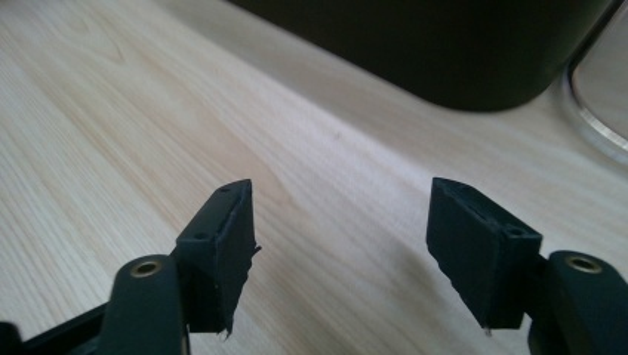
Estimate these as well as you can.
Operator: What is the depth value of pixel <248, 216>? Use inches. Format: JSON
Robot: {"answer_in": 3}
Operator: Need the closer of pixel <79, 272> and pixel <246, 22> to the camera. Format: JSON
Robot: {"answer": "pixel <79, 272>"}
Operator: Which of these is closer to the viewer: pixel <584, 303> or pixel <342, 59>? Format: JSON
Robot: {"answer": "pixel <584, 303>"}
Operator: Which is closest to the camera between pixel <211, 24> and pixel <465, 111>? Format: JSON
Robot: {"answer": "pixel <465, 111>"}
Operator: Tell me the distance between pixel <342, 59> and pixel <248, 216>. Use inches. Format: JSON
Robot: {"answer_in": 5}
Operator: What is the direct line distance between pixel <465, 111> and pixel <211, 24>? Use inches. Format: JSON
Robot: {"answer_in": 6}
